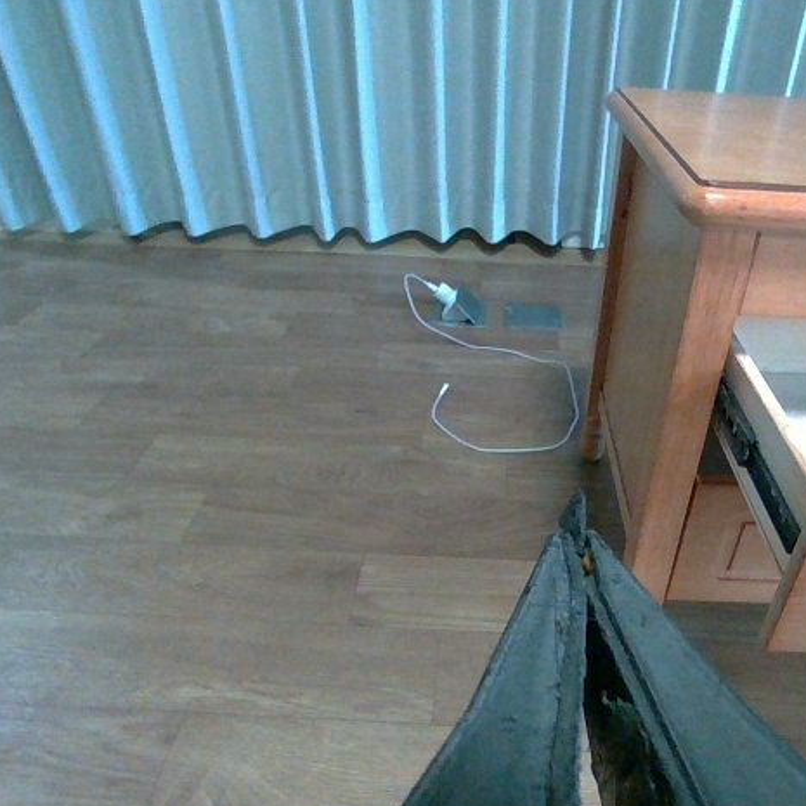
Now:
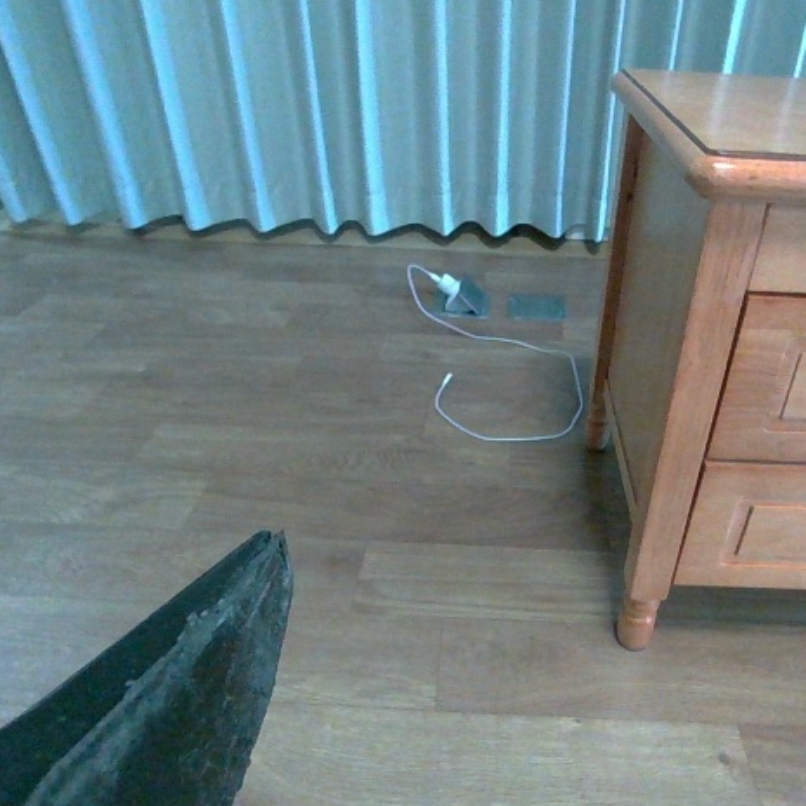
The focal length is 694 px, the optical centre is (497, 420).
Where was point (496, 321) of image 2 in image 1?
[493, 330]
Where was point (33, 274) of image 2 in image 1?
[31, 283]
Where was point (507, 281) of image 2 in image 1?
[503, 290]
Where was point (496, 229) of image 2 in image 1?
[493, 236]
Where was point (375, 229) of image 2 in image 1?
[372, 236]
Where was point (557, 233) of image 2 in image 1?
[553, 240]
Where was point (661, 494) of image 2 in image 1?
[654, 512]
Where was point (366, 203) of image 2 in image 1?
[364, 210]
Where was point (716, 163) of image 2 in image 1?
[707, 194]
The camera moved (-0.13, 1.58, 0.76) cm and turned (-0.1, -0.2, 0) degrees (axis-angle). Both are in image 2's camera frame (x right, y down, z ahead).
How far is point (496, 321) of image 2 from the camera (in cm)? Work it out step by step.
Match in image 1: (493, 330)
Lens distortion: small
With the camera's turn undone = (493, 330) rotated by (0.1, 0.2, 0) degrees = (495, 329)
Disparity in y = 329 − 321 = 8 px, too small to triangulate
Depth ≈ 139.1 cm
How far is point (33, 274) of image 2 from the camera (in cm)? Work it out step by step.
Match in image 1: (31, 283)
Lens distortion: small
With the camera's turn undone = (31, 283) rotated by (0.1, 0.2, 0) degrees = (34, 282)
Disparity in y = 282 − 274 = 8 px, too small to triangulate
Depth ≈ 154.0 cm
